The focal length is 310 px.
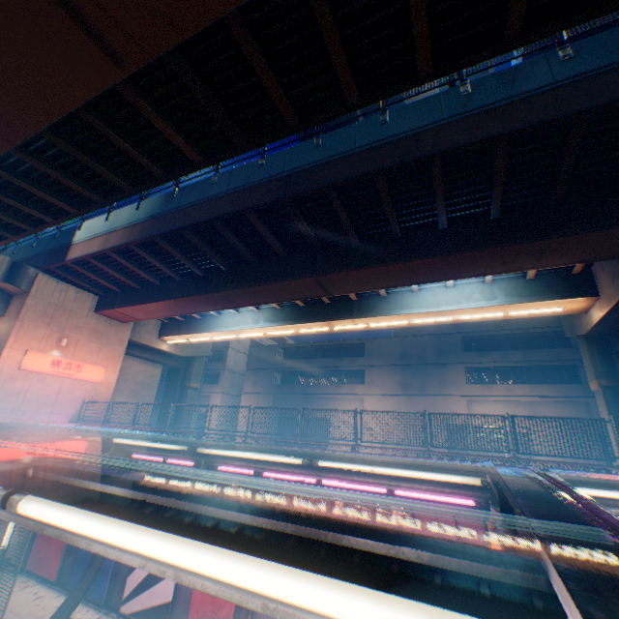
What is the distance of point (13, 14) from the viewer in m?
5.51

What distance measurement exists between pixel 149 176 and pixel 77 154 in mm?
2113

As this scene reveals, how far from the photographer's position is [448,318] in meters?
16.9

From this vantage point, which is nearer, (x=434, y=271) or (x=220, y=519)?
(x=220, y=519)

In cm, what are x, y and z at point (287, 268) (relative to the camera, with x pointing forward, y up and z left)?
(1469, 195, 103)

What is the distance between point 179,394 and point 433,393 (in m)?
23.7

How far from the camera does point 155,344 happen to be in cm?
2478

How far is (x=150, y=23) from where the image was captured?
5.50 meters

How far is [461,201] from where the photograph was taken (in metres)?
11.3

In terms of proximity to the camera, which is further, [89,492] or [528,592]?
[89,492]

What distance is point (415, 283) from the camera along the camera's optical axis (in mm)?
13742

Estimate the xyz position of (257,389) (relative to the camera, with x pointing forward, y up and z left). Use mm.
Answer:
(38062, -9813, 6364)

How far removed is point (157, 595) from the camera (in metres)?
12.1

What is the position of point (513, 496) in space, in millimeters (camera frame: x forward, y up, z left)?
(1347, -814, -886)

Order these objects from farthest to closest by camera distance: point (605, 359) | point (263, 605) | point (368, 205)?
point (605, 359)
point (368, 205)
point (263, 605)

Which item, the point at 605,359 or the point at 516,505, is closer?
the point at 516,505

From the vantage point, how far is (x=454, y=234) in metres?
11.7

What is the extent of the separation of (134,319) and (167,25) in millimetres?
19296

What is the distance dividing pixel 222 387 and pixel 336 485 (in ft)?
108

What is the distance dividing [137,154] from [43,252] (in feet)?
46.9

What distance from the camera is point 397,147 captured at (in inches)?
394

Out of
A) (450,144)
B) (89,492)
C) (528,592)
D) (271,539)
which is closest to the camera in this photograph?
(528,592)

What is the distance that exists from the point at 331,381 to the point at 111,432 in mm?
30275
